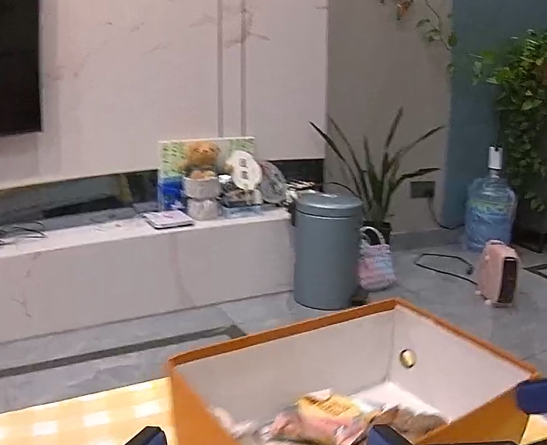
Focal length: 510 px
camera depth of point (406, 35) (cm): 224.9
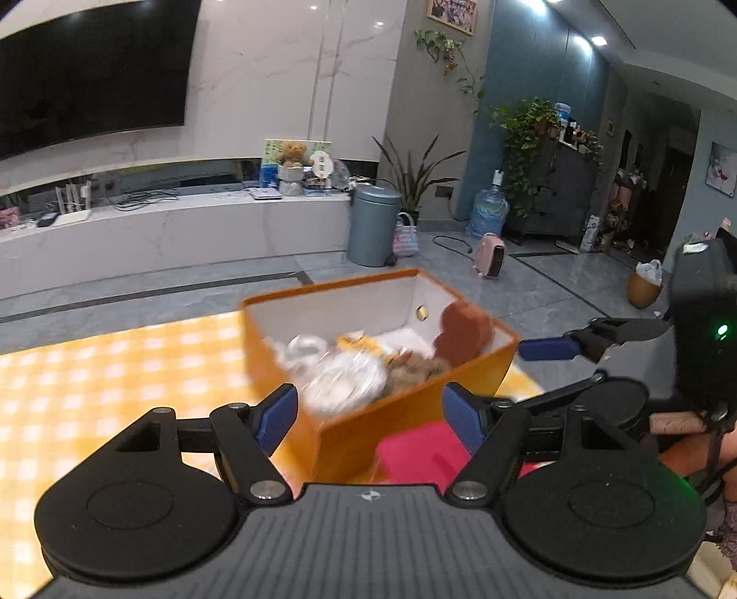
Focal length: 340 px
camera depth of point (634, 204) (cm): 357.8
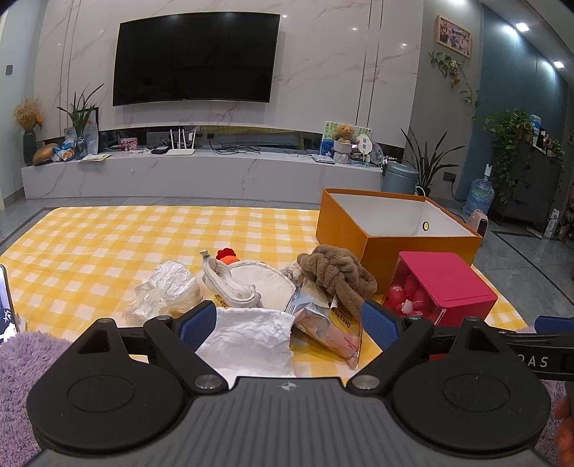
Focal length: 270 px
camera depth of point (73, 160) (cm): 150.2
